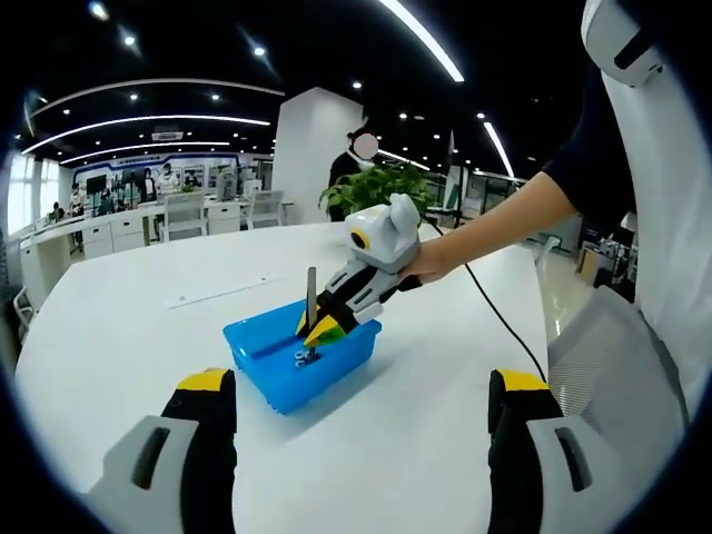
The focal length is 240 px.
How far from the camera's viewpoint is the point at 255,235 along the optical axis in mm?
943

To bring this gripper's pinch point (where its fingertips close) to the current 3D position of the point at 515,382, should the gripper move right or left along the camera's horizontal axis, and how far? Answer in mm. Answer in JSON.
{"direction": "right", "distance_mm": 66}

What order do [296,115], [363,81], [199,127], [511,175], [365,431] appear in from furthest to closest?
[511,175], [199,127], [296,115], [363,81], [365,431]

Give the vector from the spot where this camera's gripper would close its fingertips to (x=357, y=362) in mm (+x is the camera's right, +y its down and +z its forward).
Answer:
(-8, 60, 163)

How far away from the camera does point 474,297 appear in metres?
0.530

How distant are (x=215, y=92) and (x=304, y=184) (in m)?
2.621

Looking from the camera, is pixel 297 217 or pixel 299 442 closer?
pixel 299 442

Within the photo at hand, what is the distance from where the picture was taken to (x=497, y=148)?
405.8 cm

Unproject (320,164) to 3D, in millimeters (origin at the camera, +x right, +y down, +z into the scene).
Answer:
(-593, -1544, 3215)

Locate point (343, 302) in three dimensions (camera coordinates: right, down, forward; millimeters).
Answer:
(-22, 42, 290)

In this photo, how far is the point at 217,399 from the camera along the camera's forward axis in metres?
0.069

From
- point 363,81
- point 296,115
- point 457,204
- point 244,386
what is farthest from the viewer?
point 296,115

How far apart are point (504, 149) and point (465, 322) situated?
560.9cm

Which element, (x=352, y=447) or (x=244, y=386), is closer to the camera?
(x=352, y=447)

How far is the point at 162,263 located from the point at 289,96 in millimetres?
4043

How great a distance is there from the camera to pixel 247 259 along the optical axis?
63.5 centimetres

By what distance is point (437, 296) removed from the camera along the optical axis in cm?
52.3

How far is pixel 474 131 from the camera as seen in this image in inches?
151.16

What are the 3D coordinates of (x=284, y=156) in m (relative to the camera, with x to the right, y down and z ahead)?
(-1.242, -1.811, 3.359)

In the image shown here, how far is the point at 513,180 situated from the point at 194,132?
799.9 cm

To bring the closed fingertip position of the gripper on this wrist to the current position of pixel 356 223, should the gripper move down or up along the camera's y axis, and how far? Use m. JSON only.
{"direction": "up", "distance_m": 0.108}

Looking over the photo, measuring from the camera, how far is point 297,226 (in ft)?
4.044

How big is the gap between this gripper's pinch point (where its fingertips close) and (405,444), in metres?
0.131

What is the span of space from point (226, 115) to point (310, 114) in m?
2.324

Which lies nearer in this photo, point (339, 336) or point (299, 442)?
point (299, 442)

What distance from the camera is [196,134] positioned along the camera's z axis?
405.9cm

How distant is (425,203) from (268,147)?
5904 millimetres
